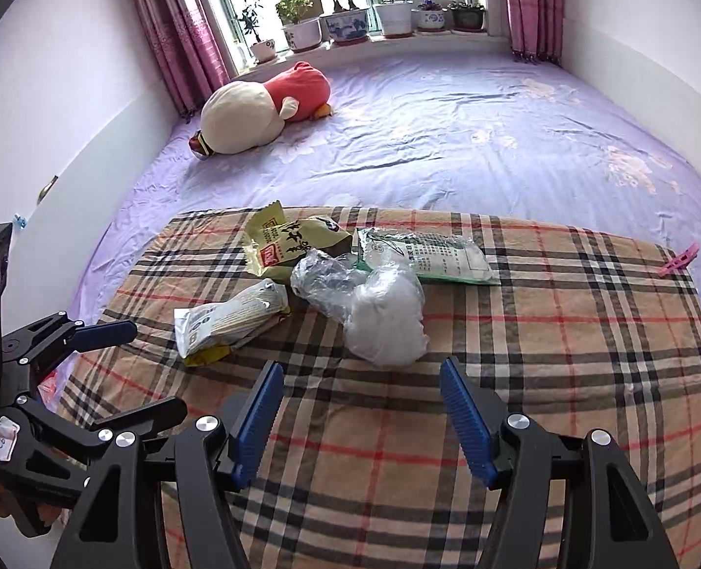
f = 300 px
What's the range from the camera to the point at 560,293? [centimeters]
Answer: 16 cm
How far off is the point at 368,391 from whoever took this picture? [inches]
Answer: 6 in
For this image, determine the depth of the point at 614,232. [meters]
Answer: 0.46 m
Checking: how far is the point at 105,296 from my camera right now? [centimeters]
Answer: 62 cm
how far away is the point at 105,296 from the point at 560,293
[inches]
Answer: 37 in
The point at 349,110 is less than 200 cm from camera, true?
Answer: yes
